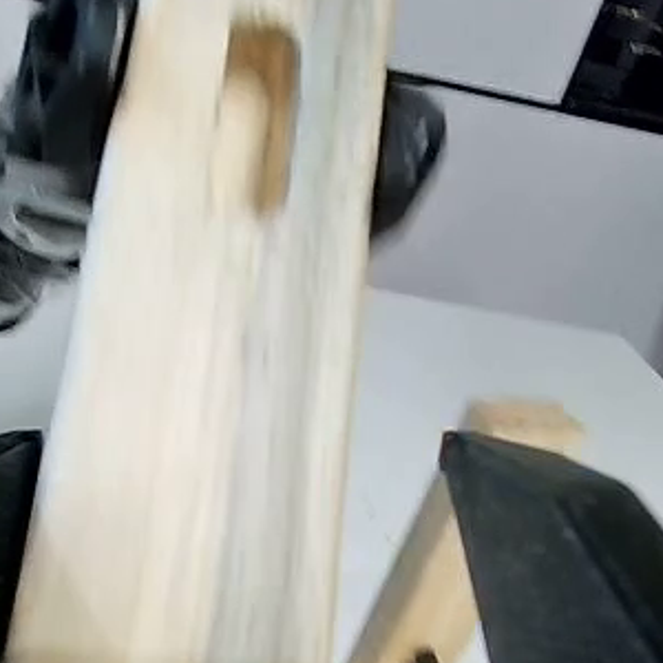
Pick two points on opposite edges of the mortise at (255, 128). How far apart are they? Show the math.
Actual size: about 2.8 cm
Endpoints: (245, 209), (269, 23)
Apparent size = sqrt((269 - 245)^2 + (209 - 23)^2) = 188 px
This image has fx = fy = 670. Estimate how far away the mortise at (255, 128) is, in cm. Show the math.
Depth = focal length * actual size / apparent size = 670 * 2.8 / 188 = 10.0 cm
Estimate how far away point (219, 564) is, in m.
0.08
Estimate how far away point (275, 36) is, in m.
0.10
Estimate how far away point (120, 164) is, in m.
0.10
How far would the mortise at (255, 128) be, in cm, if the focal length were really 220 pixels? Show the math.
Depth = focal length * actual size / apparent size = 220 * 2.8 / 188 = 3.3 cm
